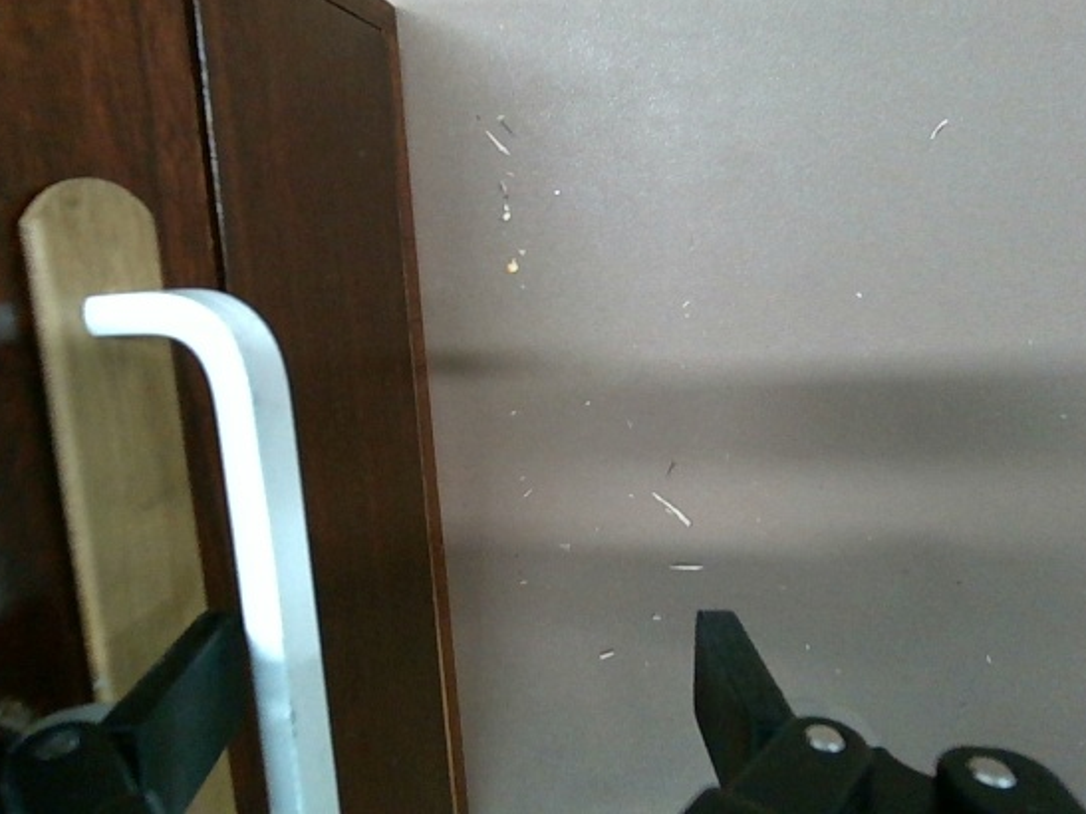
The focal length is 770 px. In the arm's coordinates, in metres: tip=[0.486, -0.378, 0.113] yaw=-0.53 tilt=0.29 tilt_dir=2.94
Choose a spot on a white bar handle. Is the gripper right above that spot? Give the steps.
White bar handle: pixel (257, 517)
Where the gripper would land: (580, 457)
Offset right in the picture: about -0.025 m
Offset up in the picture: about 0.039 m, ignoring height (the point only appears below the landing spot because of the viewpoint)
Picture right, in the arm's axes = (cos(yaw), sin(yaw)) = (cos(-0.53), sin(-0.53)) = (0.863, -0.506)
Picture up, in the arm's axes = (-sin(yaw), cos(yaw)) = (0.506, 0.863)
Move = offset right * picture right + offset up * picture up = -0.025 * (0.863, -0.506) + 0.039 * (0.506, 0.863) = (-0.002, 0.046) m
Goal = tip + move = (0.486, -0.378) + (-0.002, 0.046) = (0.484, -0.332) m
Length of the move = sqrt((-0.002)^2 + 0.046^2) = 0.046 m
Lined up (within 0.02 m)? 0.046 >= 0.02, so no
